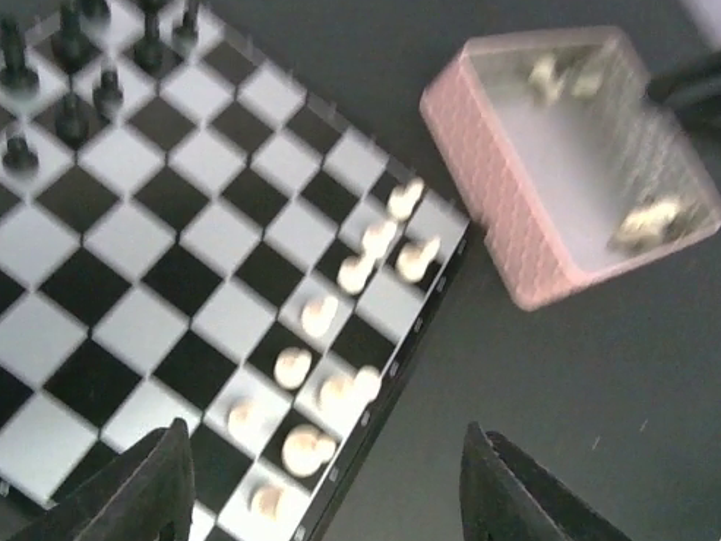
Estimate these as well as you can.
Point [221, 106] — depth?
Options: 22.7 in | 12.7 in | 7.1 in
12.7 in
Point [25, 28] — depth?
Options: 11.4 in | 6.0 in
11.4 in
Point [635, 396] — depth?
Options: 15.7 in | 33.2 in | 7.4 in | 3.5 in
15.7 in
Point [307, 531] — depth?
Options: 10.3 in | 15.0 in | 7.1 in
10.3 in
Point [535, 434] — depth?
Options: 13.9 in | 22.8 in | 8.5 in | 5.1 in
13.9 in
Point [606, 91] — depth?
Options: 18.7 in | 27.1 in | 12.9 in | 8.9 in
18.7 in
